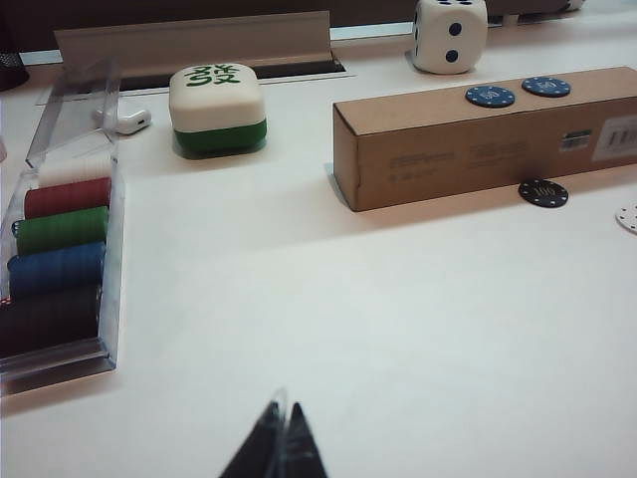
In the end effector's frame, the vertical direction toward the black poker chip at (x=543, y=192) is down.
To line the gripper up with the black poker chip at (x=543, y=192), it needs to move 187 millimeters to the right.
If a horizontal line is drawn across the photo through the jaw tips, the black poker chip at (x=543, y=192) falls above it.
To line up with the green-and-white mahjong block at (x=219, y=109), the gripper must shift left.
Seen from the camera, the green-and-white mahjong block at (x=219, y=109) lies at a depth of 408 millimeters.
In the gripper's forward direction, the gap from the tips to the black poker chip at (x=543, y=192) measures 288 millimeters.
